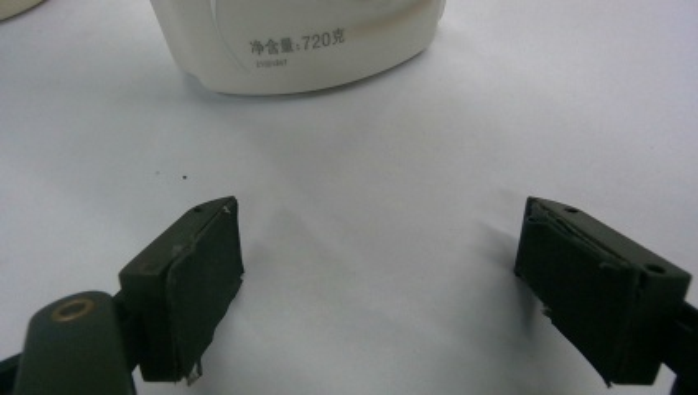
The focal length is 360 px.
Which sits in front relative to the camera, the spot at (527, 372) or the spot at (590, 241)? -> The spot at (590, 241).
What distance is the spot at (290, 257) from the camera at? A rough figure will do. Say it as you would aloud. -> Ten centimetres.
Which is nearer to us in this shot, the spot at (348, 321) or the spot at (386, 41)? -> The spot at (348, 321).
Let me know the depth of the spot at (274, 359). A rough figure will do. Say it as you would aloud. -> Nine centimetres.
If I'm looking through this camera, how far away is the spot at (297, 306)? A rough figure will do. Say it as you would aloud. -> Ten centimetres.
